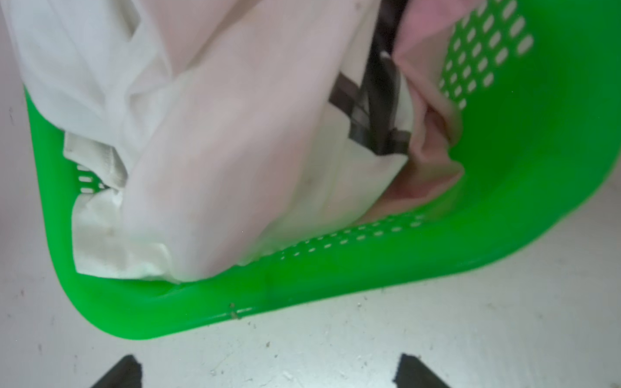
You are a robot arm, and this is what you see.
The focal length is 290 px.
What depth would a depth sensor at the camera report for the dark fabric seen at (385, 94) in centimeters? Format: JSON
=> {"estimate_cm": 14.5}
What is the distance between the pale pink t-shirt seen at (434, 12) and the white t-shirts seen at (227, 126), measured point to point in centimeters? Format: JSON
=> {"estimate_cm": 10.1}
how far between point (333, 328) and the dark fabric seen at (385, 94)
[centimeters] Format: JSON
=> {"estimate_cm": 14.6}
Which is further off, the pale pink t-shirt seen at (434, 12) or point (345, 11)? Format: JSON
=> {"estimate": "pale pink t-shirt seen at (434, 12)"}
Estimate the distance between the camera and the white t-shirts seen at (227, 126). [centimeters] Format: JSON
=> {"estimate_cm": 9.2}
How much greater is the camera distance to point (333, 328) than to point (56, 238) in centimeters? Format: JSON
=> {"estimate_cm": 5.4}
